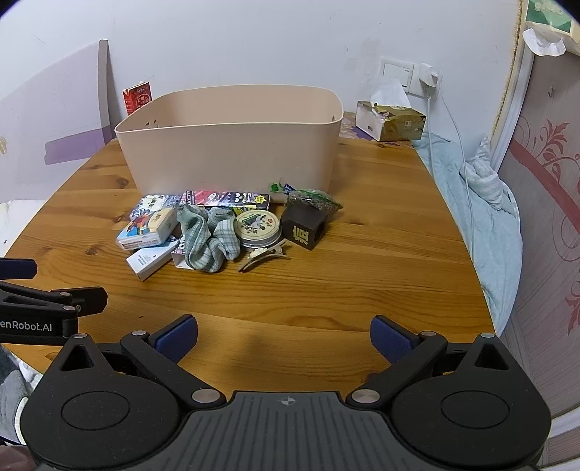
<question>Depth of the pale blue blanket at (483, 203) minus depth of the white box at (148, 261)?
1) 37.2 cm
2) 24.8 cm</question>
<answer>2) 24.8 cm</answer>
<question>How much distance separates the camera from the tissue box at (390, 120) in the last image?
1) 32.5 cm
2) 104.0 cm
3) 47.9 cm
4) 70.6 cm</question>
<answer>3) 47.9 cm</answer>
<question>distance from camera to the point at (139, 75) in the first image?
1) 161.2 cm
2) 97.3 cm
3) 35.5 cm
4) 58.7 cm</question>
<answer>4) 58.7 cm</answer>
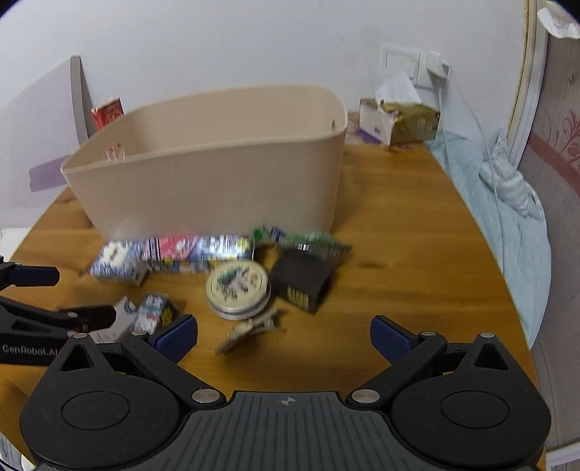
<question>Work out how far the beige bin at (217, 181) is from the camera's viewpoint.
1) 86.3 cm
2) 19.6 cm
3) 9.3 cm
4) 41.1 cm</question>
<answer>2) 19.6 cm</answer>
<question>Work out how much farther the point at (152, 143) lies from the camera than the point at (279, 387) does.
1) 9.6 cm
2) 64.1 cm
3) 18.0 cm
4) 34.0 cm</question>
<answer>3) 18.0 cm</answer>
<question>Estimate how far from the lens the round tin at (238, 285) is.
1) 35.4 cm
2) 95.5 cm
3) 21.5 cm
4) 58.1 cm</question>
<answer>3) 21.5 cm</answer>
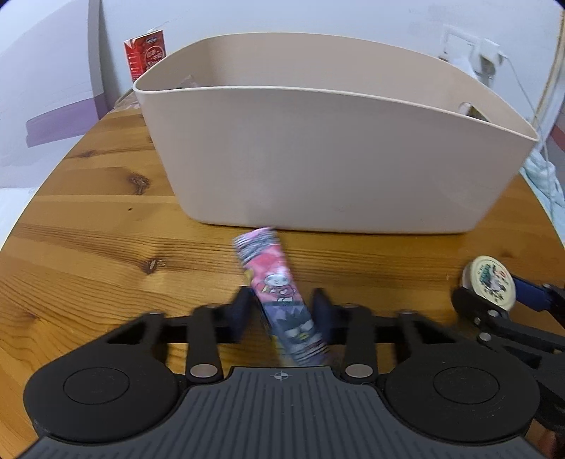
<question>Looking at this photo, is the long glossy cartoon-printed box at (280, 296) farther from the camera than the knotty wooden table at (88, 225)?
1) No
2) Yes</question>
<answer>1) No</answer>
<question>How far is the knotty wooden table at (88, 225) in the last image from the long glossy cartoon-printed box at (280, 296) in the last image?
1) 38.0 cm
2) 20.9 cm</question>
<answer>2) 20.9 cm</answer>
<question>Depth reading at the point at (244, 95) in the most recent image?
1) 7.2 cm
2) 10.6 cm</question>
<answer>2) 10.6 cm</answer>
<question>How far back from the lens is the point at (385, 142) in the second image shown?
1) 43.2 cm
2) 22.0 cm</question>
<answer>1) 43.2 cm</answer>
